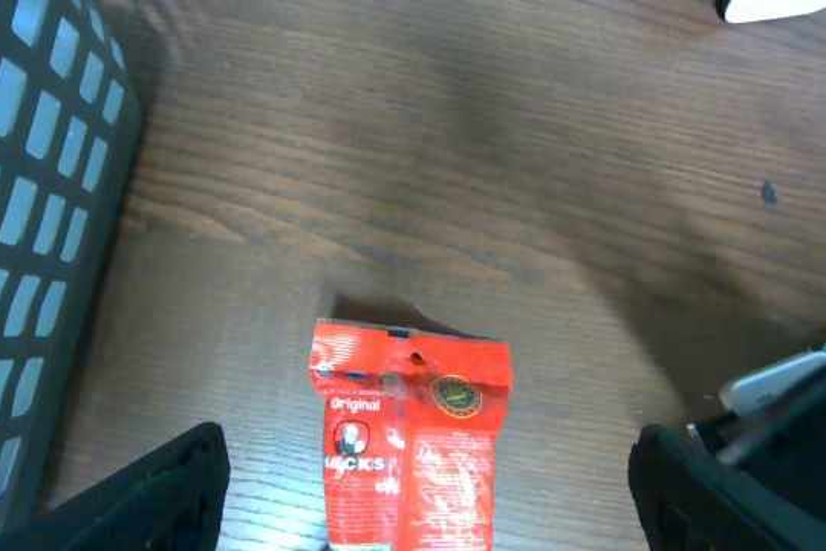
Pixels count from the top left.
the red snack packet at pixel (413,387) distance from fingertips ... 16.2 centimetres.
